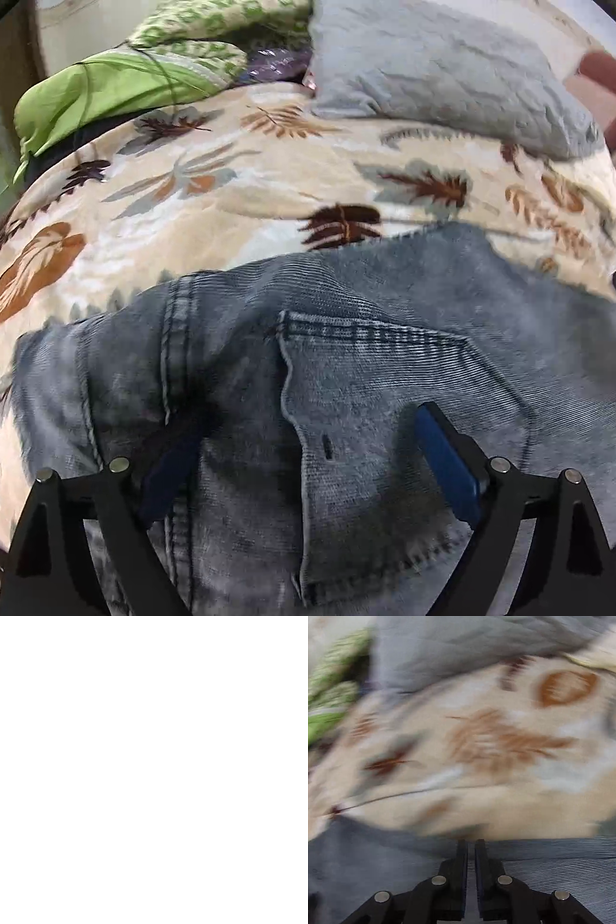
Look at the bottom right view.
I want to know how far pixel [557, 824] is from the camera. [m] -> About 0.135 m
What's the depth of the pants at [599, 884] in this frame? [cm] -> About 8.0 cm
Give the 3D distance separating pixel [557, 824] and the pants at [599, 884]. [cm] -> About 6.4 cm
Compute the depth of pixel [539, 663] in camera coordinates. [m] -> About 0.321 m
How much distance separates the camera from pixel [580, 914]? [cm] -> About 4.0 cm
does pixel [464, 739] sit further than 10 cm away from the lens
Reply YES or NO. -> YES
